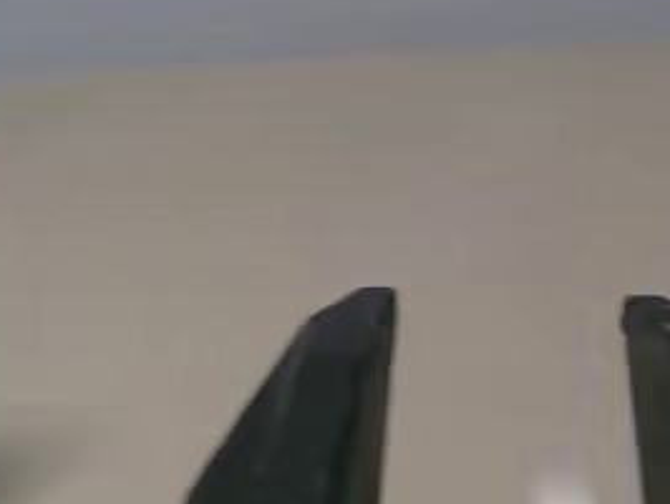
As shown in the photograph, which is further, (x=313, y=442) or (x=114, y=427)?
(x=114, y=427)

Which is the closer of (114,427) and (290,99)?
(114,427)

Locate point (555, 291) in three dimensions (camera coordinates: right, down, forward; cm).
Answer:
(11.8, 2.1, 52.8)

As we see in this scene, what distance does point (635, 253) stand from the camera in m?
0.558

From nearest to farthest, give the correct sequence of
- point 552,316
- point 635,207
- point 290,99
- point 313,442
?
point 313,442 → point 552,316 → point 635,207 → point 290,99

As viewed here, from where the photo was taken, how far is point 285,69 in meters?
0.996

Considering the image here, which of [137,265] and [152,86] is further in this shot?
[152,86]

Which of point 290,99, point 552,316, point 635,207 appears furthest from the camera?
point 290,99

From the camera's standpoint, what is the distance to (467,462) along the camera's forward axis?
0.410m

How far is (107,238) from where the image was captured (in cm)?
65.8

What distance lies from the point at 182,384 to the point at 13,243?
0.234m

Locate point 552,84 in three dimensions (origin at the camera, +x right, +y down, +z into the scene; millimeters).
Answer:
(192, -147, 862)

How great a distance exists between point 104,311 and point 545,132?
0.366 m

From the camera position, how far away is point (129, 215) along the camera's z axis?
691mm

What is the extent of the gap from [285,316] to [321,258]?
0.068 metres

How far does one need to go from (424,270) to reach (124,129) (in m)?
0.400

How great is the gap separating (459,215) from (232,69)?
45.6cm

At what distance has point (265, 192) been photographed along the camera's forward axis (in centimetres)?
69.8

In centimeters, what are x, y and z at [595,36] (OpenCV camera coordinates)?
(36.1, -29.9, 135.4)

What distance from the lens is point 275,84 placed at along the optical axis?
0.950m

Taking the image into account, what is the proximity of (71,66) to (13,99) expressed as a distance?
471 mm

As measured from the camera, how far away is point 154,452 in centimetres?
44.1

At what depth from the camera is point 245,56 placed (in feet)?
4.653
